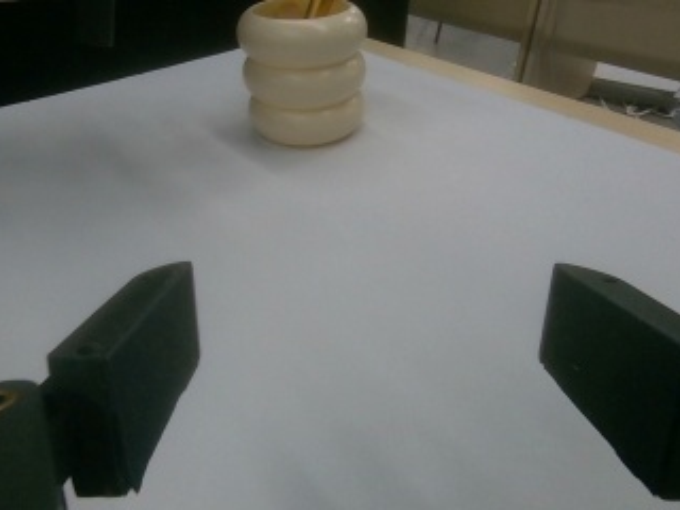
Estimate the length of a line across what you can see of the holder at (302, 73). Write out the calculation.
True span: about 9.9 cm
Edge pixels: (243, 73), (364, 73)
Apparent span = 364 - 243 = 121 px
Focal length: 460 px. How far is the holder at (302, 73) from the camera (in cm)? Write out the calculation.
Depth = focal length * true span / apparent span = 460 * 9.9 / 121 = 37.6 cm
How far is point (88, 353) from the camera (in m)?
0.07
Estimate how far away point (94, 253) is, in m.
0.30
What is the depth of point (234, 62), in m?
0.57
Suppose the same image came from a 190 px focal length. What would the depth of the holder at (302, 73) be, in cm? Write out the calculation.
Depth = focal length * true span / apparent span = 190 * 9.9 / 121 = 15.5 cm
